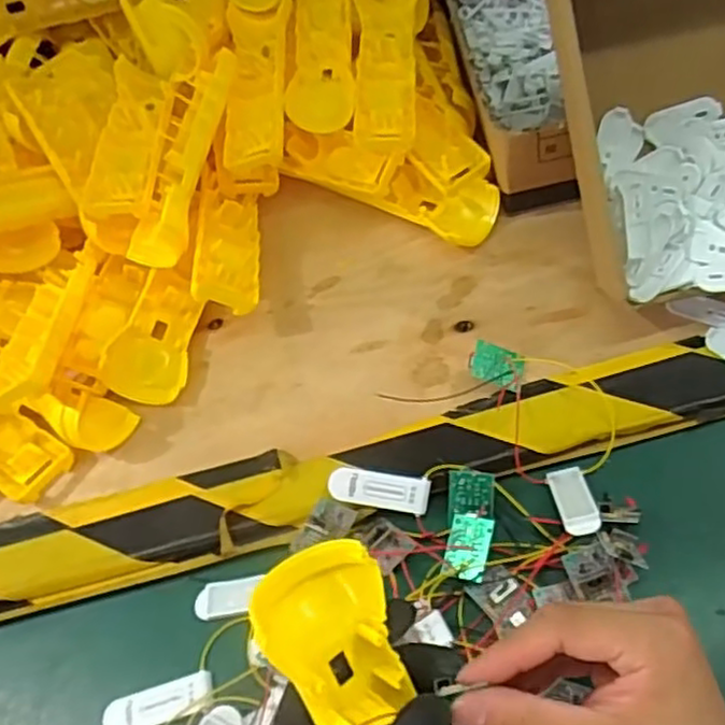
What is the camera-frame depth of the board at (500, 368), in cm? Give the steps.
Edges: (470, 356), (522, 376)
Physical size parallel to the image plane ≈ 3.5 cm
Size in pixels = √((522 - 470)² + (376 - 356)²) = 56 px
Focal length ≈ 740 px
Depth = focal length · physical size / size in pixels = 740 · 3.5 / 56 = 46.2 cm
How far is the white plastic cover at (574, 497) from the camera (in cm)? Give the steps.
Edges: (562, 469), (587, 535)
Physical size parallel to the image plane ≈ 4.0 cm
Size in pixels = √((587 - 562)² + (535 - 469)²) = 71 px
Depth = focal length · physical size / size in pixels = 740 · 4.0 / 71 = 41.7 cm
